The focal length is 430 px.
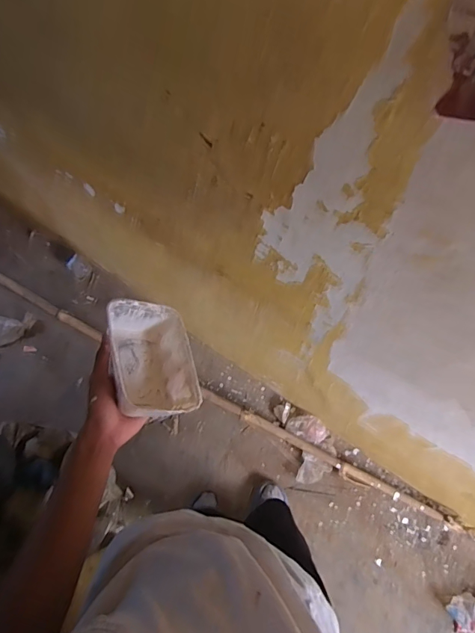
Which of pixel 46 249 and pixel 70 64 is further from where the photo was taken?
pixel 46 249

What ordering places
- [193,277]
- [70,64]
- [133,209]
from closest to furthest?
[70,64] < [133,209] < [193,277]

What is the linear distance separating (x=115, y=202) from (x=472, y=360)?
0.897 meters

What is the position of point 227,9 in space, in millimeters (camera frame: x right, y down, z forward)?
(-12, -346, 511)

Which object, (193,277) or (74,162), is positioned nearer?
(74,162)

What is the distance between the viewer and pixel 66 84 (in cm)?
85.2

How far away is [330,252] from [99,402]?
17.72 inches

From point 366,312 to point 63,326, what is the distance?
1205 mm

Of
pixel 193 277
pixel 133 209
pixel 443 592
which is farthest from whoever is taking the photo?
pixel 443 592

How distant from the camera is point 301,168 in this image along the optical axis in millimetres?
631

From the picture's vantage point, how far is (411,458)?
4.167 feet

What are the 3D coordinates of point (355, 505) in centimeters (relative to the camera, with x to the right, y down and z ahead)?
(41.4, 66.5, 146.4)

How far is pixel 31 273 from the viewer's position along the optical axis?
1680 mm

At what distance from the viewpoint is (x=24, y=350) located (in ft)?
5.187

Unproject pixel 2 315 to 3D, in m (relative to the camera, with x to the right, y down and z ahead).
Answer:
(-0.911, -0.004, 1.621)

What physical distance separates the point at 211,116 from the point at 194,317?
943 millimetres

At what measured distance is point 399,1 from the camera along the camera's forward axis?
0.410 meters

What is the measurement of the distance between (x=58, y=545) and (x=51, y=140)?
951 millimetres

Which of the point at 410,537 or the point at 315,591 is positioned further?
the point at 410,537

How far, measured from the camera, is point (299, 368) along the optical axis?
1242 millimetres

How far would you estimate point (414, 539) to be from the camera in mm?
1436

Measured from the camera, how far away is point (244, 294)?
108.9cm

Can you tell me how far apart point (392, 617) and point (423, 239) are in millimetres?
1345
